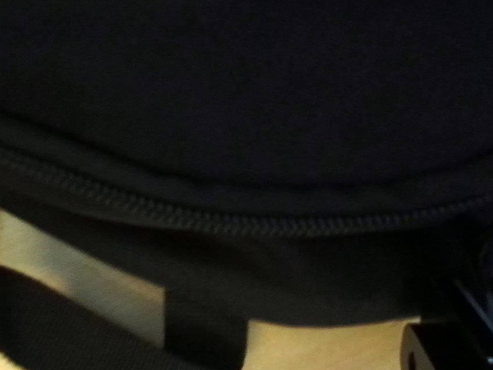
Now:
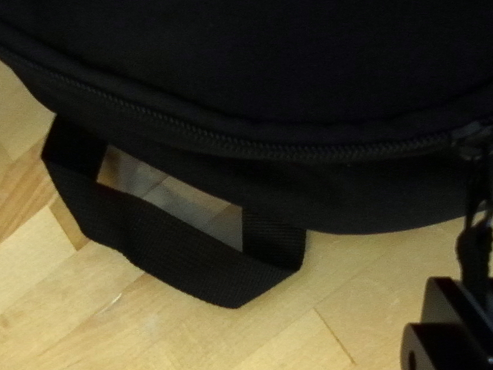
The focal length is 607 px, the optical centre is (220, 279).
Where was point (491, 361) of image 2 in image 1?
on the gripper
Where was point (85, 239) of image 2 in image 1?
out of view
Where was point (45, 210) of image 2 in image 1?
out of view
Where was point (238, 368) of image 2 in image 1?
out of view
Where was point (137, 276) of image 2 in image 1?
out of view
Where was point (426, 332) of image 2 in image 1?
on the gripper
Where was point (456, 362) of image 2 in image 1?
on the gripper
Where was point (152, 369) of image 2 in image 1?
out of view
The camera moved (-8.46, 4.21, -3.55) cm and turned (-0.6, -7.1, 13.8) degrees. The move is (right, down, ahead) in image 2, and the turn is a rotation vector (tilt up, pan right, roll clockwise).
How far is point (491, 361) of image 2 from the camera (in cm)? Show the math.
Match in image 1: it moves with the camera, so can't triangulate
Estimated depth ≈ 11.9 cm
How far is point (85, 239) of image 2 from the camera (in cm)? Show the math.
Match in image 1: out of view, so can't triangulate
Estimated depth ≈ 27.5 cm
